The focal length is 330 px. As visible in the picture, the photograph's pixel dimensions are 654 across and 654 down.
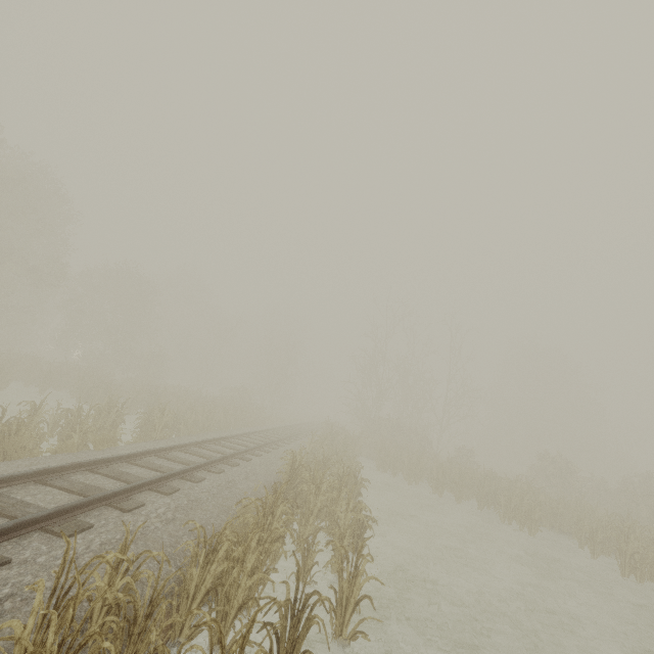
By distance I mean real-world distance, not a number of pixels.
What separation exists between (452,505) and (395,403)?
836 inches

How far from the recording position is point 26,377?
65.4 feet

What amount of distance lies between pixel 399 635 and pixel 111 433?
34.2 feet

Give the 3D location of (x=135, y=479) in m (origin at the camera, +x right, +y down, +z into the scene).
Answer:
(-4.25, 3.39, 7.26)

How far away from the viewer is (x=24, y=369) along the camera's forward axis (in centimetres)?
2070

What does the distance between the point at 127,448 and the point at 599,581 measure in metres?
15.8

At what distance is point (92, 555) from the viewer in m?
4.53

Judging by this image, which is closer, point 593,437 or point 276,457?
point 276,457

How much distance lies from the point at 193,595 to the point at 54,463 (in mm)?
5256

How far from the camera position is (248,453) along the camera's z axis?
1277 cm

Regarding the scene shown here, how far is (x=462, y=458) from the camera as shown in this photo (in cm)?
2617

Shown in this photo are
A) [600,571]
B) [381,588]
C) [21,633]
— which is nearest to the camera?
[21,633]

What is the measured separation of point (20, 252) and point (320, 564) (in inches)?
1273

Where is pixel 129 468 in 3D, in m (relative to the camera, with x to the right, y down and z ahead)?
(-4.88, 3.50, 8.08)

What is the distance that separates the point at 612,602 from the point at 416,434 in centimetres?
1960

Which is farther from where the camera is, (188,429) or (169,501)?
(188,429)

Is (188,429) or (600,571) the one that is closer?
(600,571)

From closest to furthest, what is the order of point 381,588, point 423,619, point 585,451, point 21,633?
1. point 21,633
2. point 423,619
3. point 381,588
4. point 585,451
